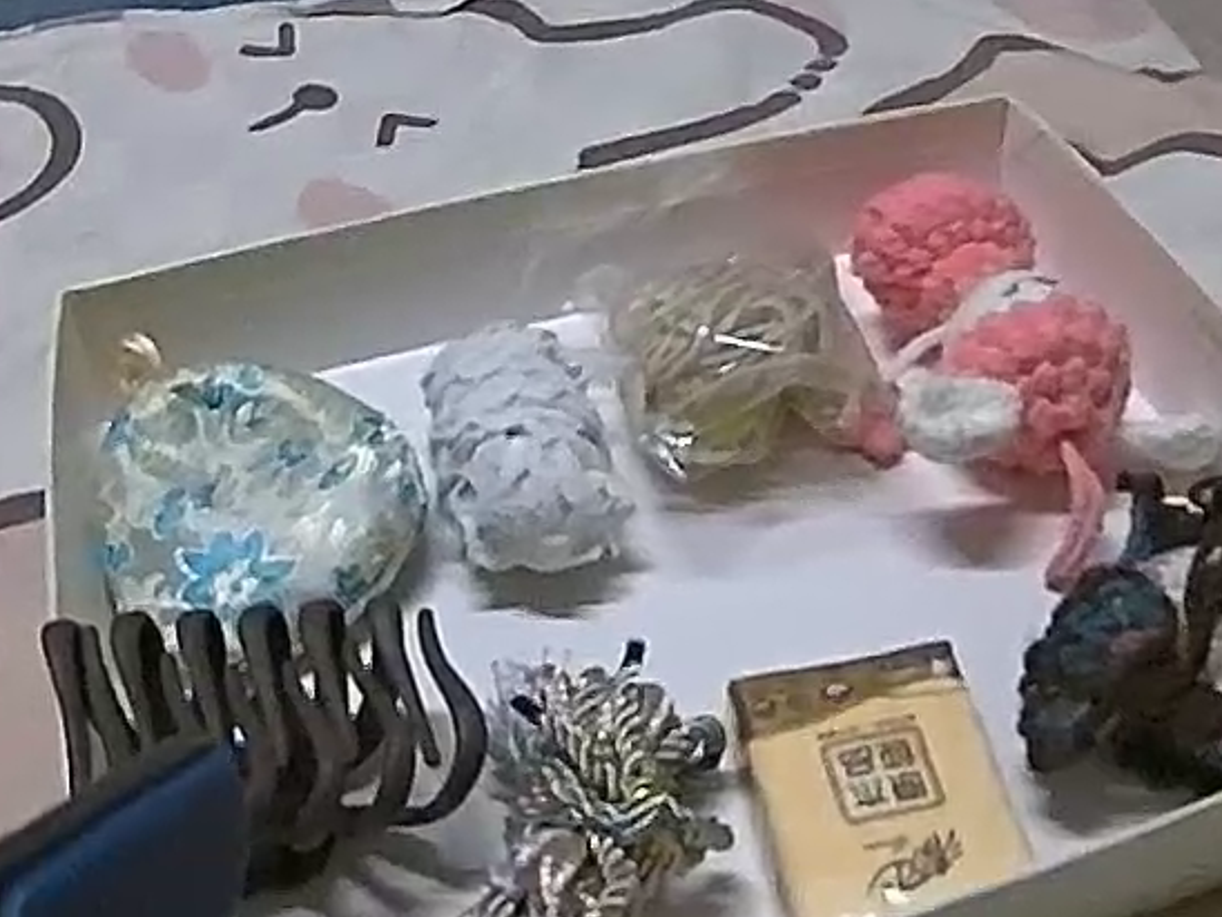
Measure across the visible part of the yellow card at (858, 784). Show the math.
True size ≈ 5.4 cm
Opposite edges: (759, 814), (988, 747)
Apparent size = √((988 - 759)² + (814 - 747)²) = 239 px
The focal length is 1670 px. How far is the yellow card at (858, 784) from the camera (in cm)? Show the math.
Distance = focal length × true size / apparent size = 1670 × 5.4 / 239 = 37.7 cm
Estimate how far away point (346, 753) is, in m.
0.354
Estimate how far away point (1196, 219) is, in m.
0.550
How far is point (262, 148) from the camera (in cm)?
60.6
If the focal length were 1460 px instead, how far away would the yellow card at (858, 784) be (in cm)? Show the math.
Distance = focal length × true size / apparent size = 1460 × 5.4 / 239 = 33.0 cm
